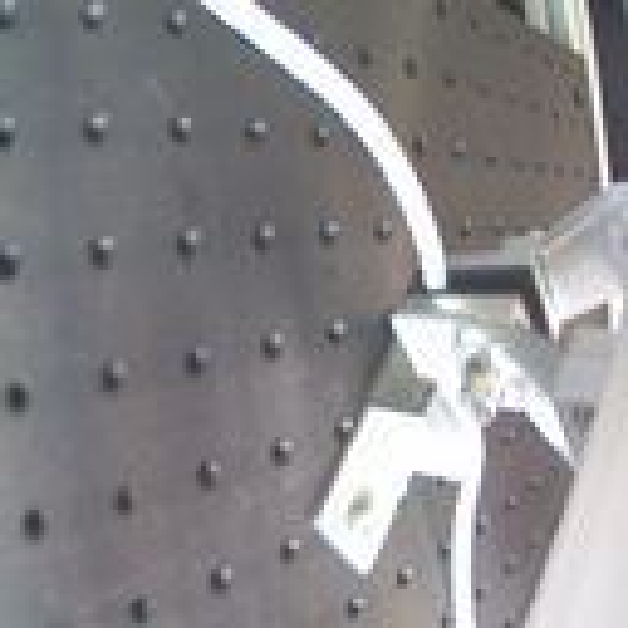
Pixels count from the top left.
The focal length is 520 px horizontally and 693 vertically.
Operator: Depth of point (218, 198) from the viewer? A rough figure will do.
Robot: Roughly 0.15 m.
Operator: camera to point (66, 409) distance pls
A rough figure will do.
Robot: Approximately 0.12 m.
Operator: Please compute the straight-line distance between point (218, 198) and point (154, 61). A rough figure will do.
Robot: Somewhere around 0.04 m.
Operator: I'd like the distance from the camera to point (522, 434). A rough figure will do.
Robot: About 0.24 m.
